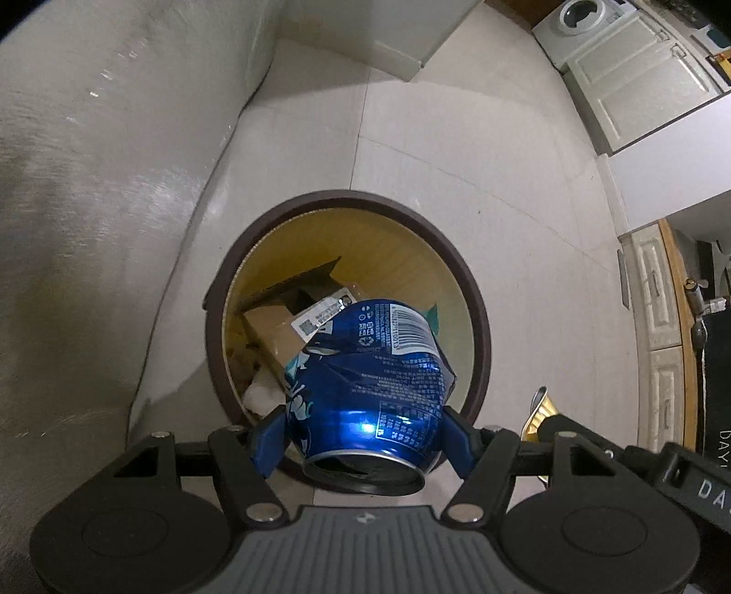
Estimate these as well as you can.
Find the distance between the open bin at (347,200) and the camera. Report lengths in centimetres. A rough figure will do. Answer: 28
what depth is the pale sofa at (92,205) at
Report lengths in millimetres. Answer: 158
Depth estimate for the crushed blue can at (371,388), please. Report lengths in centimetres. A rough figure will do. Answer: 13
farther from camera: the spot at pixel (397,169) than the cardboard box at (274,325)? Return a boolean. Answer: true
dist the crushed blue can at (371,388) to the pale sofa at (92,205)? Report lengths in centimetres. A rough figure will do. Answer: 21
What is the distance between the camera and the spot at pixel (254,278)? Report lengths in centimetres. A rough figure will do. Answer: 30
